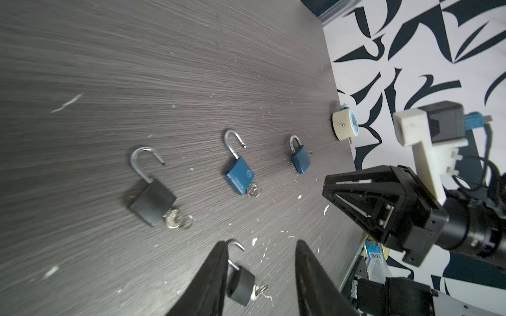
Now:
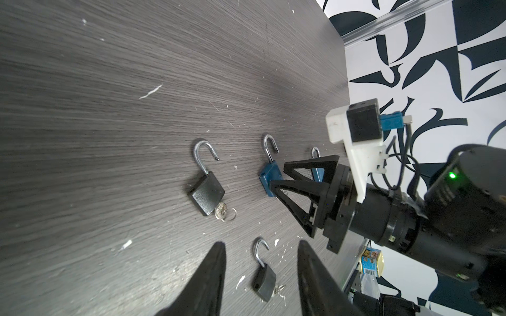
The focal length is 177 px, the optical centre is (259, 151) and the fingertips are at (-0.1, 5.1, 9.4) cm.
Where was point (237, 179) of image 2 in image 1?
[195, 182]
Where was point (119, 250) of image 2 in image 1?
[41, 279]
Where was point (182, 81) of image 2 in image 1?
[109, 87]
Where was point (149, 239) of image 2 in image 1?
[82, 261]
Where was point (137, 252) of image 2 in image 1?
[67, 278]
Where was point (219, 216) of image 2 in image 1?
[172, 224]
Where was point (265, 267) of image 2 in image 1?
[239, 270]
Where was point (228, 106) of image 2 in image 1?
[175, 106]
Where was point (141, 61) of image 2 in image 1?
[50, 71]
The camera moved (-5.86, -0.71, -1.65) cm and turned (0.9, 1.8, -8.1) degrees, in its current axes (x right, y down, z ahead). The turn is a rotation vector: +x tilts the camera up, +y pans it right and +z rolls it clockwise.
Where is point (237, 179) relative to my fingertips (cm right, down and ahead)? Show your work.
In image 1: (195, 182)
Lens distortion: small
Corrected for the turn = (195, 182) rotated by (-0.9, -1.8, 8.1) degrees = (184, 175)
Shift in x = 184 - 237 = -53 px
Pixels from centre = 184 - 259 = -75 px
Depth = (focal length * move right - pixels from centre * move ahead) / shift = (177 * (-5.86) - (-75) * (-1.65)) / (-53) = (-1037.22 - 123.75) / (-53) = -1160.97 / (-53) = 21.9 cm
Right of the camera: about -2.7 cm
Down from the camera: about 3.3 cm
From the fingertips = (right, down, depth) - fingertips = (-2.7, 3.3, 21.9) - (-0.1, 5.1, 9.4) = (-2.6, -1.8, 12.5) cm
Between the fingers? no
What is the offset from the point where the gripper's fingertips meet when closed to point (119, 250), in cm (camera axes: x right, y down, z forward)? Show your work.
In image 1: (41, 279)
Lens distortion: small
Corrected for the turn = (41, 279) rotated by (-0.9, -1.8, 8.1) degrees = (7, 255)
Shift in x = 7 - 119 = -112 px
Pixels from centre = 7 - 259 = -252 px
Depth = (focal length * move right - pixels from centre * move ahead) / shift = (177 * (-5.86) - (-252) * (-1.65)) / (-112) = (-1037.22 - 415.8) / (-112) = -1453.02 / (-112) = 13.0 cm
Right of the camera: about -10.3 cm
Down from the camera: about 6.9 cm
From the fingertips = (right, down, depth) - fingertips = (-10.3, 6.9, 13.0) - (-0.1, 5.1, 9.4) = (-10.2, 1.8, 3.6) cm
Between the fingers? no
